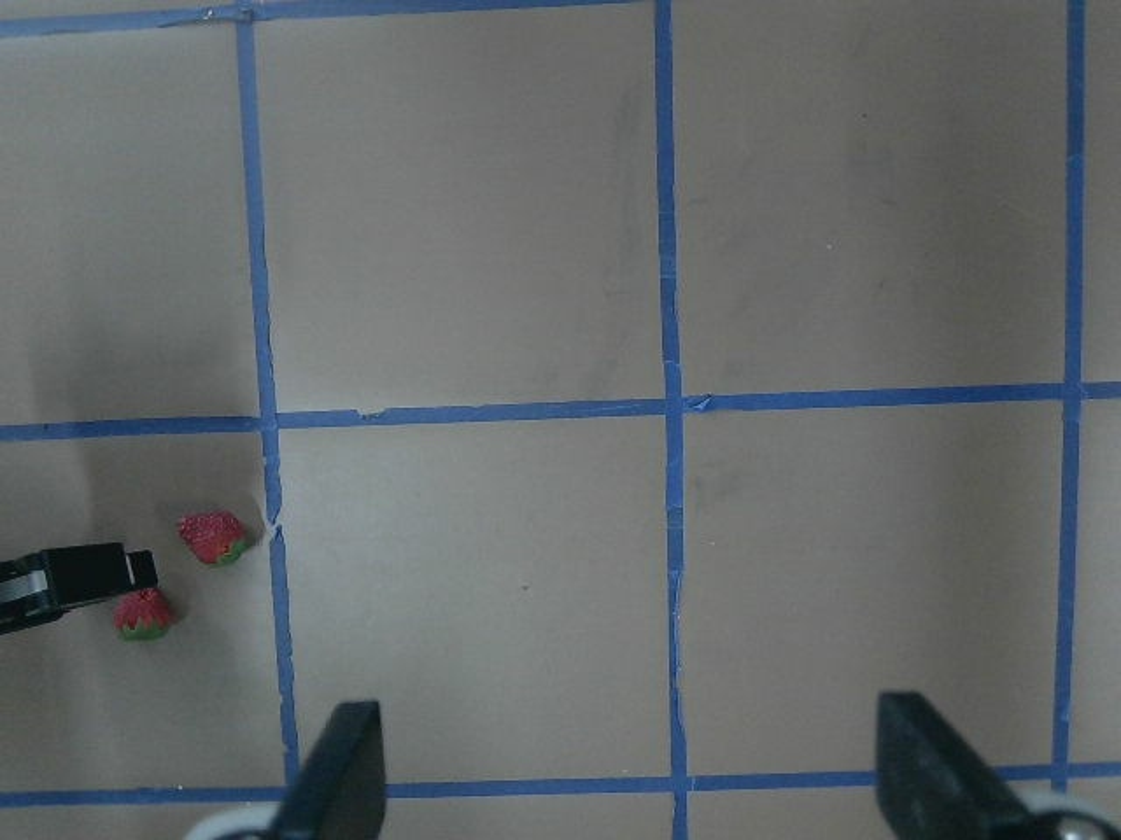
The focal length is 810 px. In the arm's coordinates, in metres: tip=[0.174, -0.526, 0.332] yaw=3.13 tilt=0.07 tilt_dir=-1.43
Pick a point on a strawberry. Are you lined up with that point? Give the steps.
Strawberry: pixel (216, 538)
Where the gripper would land: (595, 500)
Error right in the picture: about -0.220 m
Error up in the picture: about -0.014 m
Picture right, in the arm's axes = (cos(yaw), sin(yaw)) = (cos(3.13), sin(3.13)) = (-1.000, 0.012)
Picture up, in the arm's axes = (-sin(yaw), cos(yaw)) = (-0.012, -1.000)
Move = error right * picture right + error up * picture up = -0.220 * (-1.000, 0.012) + (-0.014) * (-0.012, -1.000) = (0.220, 0.011) m
Target = tip + move = (0.174, -0.526) + (0.220, 0.011) = (0.394, -0.515) m
Length of the move = sqrt(0.220^2 + 0.011^2) = 0.220 m
Lined up (within 0.02 m)? 0.220 >= 0.02, so no
